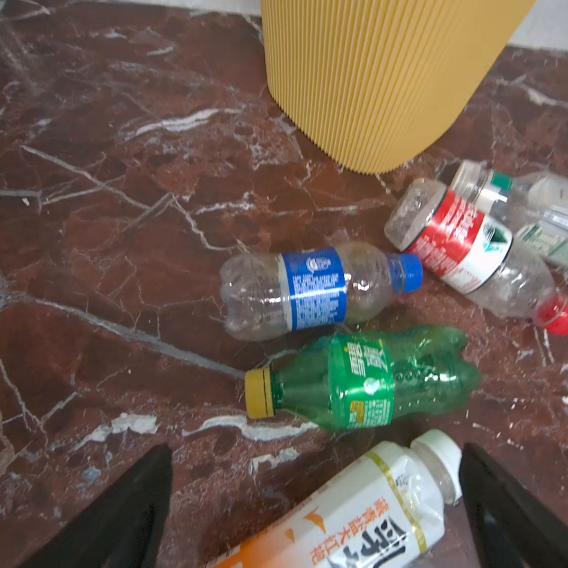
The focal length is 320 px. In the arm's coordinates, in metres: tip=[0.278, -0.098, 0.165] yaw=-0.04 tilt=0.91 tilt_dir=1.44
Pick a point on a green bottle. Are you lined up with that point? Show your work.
Green bottle: pixel (361, 379)
Where the gripper would land if it went straight down: (284, 453)
Gap right in the image ≈ 0.044 m
Gap up in the image ≈ 0.041 m
Image right, in the arm's axes = (cos(yaw), sin(yaw)) = (cos(-0.04), sin(-0.04)) = (0.999, -0.040)
Image up, in the arm's axes = (-sin(yaw), cos(yaw)) = (0.040, 0.999)
Move = gap right · image right + gap up · image up = 0.044 · (0.999, -0.040) + 0.041 · (0.040, 0.999) = (0.046, 0.039) m
Goal = tip + move = (0.278, -0.098) + (0.046, 0.039) = (0.324, -0.059) m
Length of the move = √(0.046² + 0.039²) = 0.060 m
Lined up (within 0.02 m)? 0.060 ≥ 0.02, so no
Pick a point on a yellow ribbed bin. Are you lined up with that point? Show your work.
Yellow ribbed bin: pixel (377, 69)
Where the gripper would land if it went straight down: (284, 453)
Gap right in the image ≈ 0.055 m
Gap up in the image ≈ 0.243 m
Image right, in the arm's axes = (cos(yaw), sin(yaw)) = (cos(-0.04), sin(-0.04)) = (0.999, -0.040)
Image up, in the arm's axes = (-sin(yaw), cos(yaw)) = (0.040, 0.999)
Move = gap right · image right + gap up · image up = 0.055 · (0.999, -0.040) + 0.243 · (0.040, 0.999) = (0.065, 0.241) m
Goal = tip + move = (0.278, -0.098) + (0.065, 0.241) = (0.343, 0.143) m
Length of the move = √(0.065² + 0.241²) = 0.250 m
Lined up (within 0.02 m)? 0.250 ≥ 0.02, so no
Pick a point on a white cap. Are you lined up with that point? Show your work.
White cap: pixel (431, 440)
Where the gripper would land if it went straight down: (284, 453)
Gap right in the image ≈ 0.099 m
Gap up in the image ≈ 0.008 m
Image right, in the arm's axes = (cos(yaw), sin(yaw)) = (cos(-0.04), sin(-0.04)) = (0.999, -0.040)
Image up, in the arm's axes = (-sin(yaw), cos(yaw)) = (0.040, 0.999)
Move = gap right · image right + gap up · image up = 0.099 · (0.999, -0.040) + 0.008 · (0.040, 0.999) = (0.099, 0.004) m
Goal = tip + move = (0.278, -0.098) + (0.099, 0.004) = (0.377, -0.094) m
Length of the move = √(0.099² + 0.004²) = 0.099 m
Lined up (within 0.02 m)? 0.099 ≥ 0.02, so no
